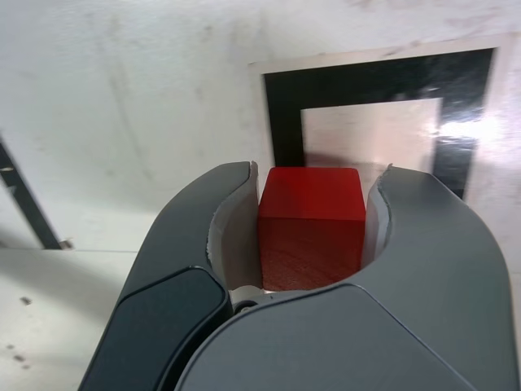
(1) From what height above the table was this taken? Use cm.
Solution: 15.6 centimetres
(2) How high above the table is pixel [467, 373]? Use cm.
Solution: 12.4 centimetres
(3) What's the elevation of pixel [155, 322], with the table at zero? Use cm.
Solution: 11.9 centimetres
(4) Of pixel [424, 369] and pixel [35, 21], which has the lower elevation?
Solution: pixel [35, 21]
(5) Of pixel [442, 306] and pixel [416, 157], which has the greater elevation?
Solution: pixel [442, 306]
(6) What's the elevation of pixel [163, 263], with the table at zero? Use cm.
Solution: 10.5 centimetres
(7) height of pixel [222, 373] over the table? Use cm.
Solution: 12.9 centimetres
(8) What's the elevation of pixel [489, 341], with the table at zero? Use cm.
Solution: 11.8 centimetres
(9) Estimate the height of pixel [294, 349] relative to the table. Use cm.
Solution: 12.3 centimetres
